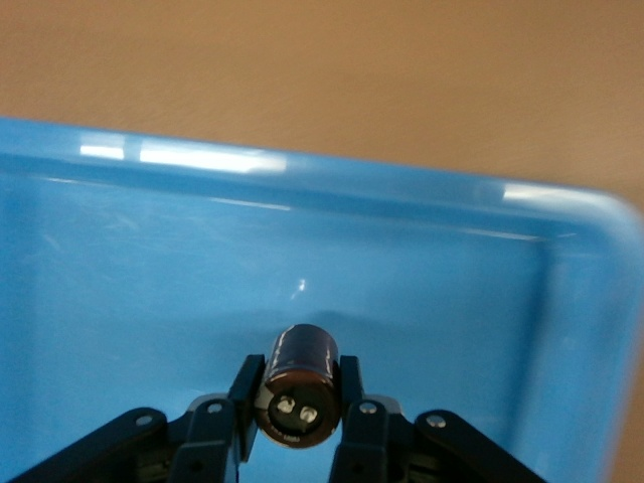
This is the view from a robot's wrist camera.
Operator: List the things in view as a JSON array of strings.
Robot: ["capacitor", "blue tray", "black gripper jaws", "tan surface"]
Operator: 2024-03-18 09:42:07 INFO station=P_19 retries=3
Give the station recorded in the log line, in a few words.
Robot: Station P_19
Operator: what is distance of the black capacitor at pixel (299, 384) to the camera
Robot: 13.3 cm
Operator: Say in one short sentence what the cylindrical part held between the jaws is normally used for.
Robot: It is normally used to store electrical charge in a circuit.
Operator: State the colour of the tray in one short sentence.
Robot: The tray is blue.
